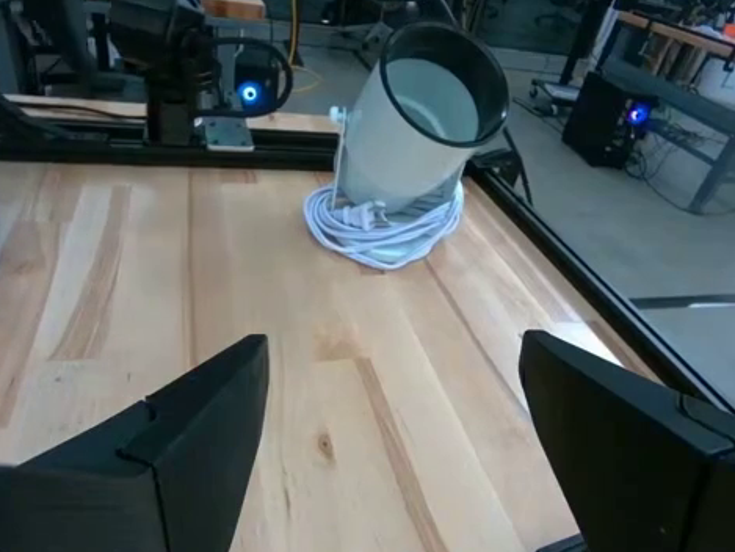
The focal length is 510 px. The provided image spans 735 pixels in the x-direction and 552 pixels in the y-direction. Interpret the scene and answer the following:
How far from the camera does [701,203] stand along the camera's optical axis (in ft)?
9.67

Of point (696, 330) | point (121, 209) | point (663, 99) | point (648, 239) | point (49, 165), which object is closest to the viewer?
point (121, 209)

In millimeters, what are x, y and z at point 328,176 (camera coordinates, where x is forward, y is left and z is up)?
(594, 46, 116)

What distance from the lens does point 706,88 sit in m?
3.13

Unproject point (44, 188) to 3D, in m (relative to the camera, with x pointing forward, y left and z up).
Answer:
(0.470, 0.302, 0.081)

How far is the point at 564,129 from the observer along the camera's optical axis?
11.626ft

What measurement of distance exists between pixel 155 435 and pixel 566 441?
6.7 centimetres

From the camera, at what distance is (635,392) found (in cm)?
7.6

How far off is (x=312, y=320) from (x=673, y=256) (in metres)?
2.61

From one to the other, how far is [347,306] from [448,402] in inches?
4.45

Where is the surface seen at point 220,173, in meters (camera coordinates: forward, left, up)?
(0.555, 0.161, 0.112)

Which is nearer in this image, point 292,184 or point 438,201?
point 438,201

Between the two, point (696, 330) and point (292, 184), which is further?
point (696, 330)

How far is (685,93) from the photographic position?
2984mm

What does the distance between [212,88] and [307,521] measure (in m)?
0.44

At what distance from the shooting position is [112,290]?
37.5 cm

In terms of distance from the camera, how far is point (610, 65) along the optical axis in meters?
3.36

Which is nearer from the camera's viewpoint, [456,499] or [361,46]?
[456,499]

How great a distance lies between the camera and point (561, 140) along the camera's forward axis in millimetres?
3628

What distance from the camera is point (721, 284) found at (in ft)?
7.76

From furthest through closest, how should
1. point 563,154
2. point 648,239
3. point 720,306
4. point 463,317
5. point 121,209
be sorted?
1. point 563,154
2. point 648,239
3. point 720,306
4. point 121,209
5. point 463,317

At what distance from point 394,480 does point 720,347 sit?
2.15 m
